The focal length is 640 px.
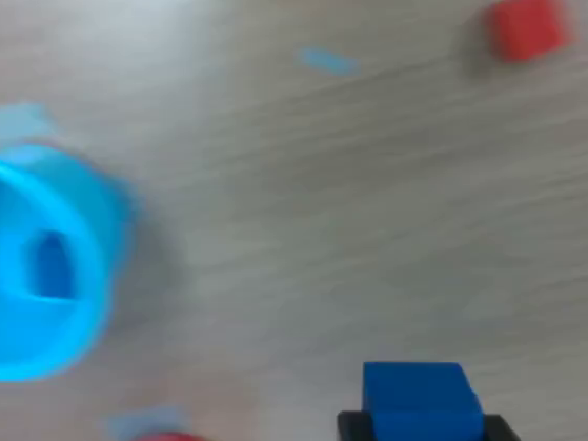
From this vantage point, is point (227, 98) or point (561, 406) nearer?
point (227, 98)

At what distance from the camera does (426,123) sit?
31.8 centimetres

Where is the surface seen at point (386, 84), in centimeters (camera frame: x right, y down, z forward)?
(4.5, -6.6, 31.3)

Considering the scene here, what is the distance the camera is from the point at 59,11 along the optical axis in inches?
12.11

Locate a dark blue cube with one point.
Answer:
[420,411]

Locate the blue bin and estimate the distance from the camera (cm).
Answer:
(20, 271), 33.7 cm

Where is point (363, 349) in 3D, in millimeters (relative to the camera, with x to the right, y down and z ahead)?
(38, 71, 353)

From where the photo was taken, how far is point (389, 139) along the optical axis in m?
0.321

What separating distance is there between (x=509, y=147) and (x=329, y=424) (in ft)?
0.594

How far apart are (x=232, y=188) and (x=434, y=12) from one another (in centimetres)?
12.9

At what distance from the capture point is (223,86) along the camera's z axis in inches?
12.42

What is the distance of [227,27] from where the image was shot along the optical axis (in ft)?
1.010

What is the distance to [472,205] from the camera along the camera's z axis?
1.081 feet

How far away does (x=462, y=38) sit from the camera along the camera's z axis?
30.7 cm

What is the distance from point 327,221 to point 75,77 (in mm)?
143

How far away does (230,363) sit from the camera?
35.7 centimetres

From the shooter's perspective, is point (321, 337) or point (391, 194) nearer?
point (391, 194)

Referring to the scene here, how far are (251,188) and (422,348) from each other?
0.128m
